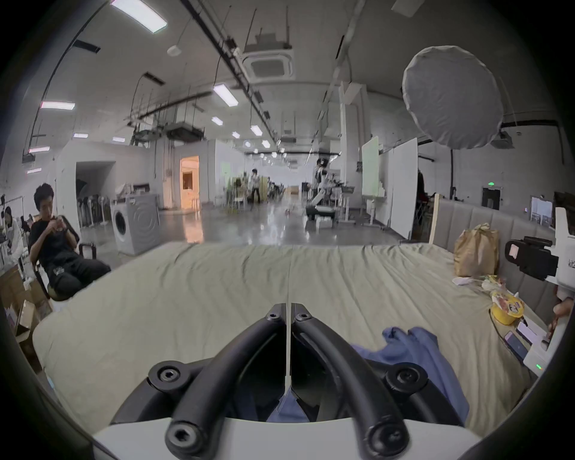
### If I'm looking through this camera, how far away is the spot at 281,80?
4.49 m

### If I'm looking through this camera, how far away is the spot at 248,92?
3.72 m

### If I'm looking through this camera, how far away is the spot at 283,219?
4.37 m

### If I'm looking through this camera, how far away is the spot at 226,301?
0.49 m

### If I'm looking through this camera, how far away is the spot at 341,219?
4.13 m

